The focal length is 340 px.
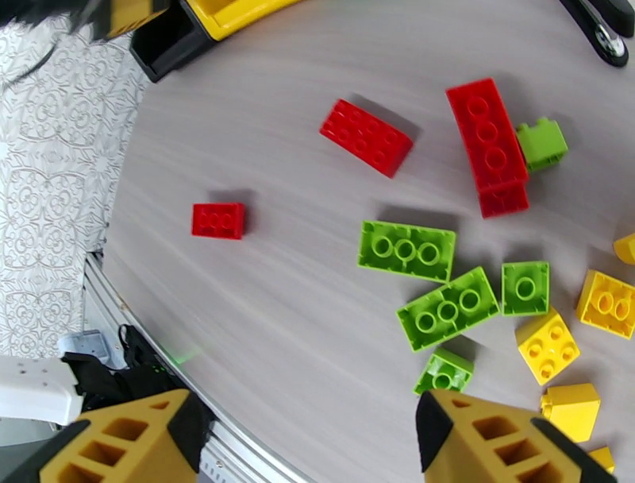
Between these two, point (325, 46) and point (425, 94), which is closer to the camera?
point (425, 94)

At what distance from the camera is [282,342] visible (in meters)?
0.283

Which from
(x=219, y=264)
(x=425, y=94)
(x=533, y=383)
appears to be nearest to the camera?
(x=533, y=383)

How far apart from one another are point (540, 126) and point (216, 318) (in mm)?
324

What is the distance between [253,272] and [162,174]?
0.629ft

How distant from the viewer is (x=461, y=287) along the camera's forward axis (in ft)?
0.637

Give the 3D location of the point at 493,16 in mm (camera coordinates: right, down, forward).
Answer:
(141, -182, 185)

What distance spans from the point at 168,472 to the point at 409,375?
19.9cm

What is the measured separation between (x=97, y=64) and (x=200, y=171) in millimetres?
320

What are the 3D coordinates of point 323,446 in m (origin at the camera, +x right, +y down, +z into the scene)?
(0.006, 0.180, 0.262)

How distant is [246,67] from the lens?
1.015ft

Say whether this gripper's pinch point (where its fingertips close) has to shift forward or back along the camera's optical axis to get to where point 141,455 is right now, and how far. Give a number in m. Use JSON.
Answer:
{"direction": "back", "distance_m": 0.036}

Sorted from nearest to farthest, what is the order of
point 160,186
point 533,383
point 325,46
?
point 533,383 < point 325,46 < point 160,186

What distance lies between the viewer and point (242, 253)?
306 mm

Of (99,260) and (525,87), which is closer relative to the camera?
(525,87)

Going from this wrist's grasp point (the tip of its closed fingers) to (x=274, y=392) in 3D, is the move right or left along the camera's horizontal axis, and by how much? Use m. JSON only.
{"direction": "left", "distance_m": 0.041}

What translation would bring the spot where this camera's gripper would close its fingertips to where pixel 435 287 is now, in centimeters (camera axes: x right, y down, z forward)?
(7.9, -2.0, 12.9)

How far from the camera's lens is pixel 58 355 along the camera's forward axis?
1.671 ft

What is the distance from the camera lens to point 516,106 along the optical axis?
0.186 m

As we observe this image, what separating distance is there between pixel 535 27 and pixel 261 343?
362 millimetres

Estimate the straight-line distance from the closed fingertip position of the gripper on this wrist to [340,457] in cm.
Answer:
21.6

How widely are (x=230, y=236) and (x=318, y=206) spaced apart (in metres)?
0.083

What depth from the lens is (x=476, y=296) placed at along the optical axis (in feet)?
0.620

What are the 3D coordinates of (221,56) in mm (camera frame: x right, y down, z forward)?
(-109, -219, 330)

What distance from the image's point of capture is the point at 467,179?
8.17 inches

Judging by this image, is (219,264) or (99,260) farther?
(99,260)

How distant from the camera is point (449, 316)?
19.8 cm
